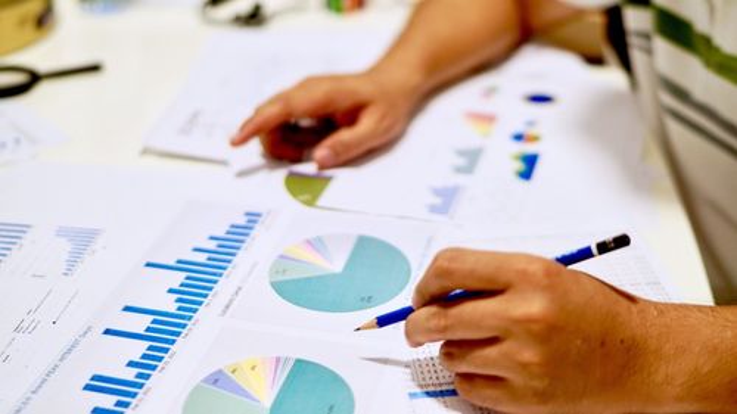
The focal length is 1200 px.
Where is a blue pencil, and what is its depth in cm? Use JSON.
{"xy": [462, 293], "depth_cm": 60.6}
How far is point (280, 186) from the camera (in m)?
0.77
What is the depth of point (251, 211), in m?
0.74
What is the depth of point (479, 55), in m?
0.90
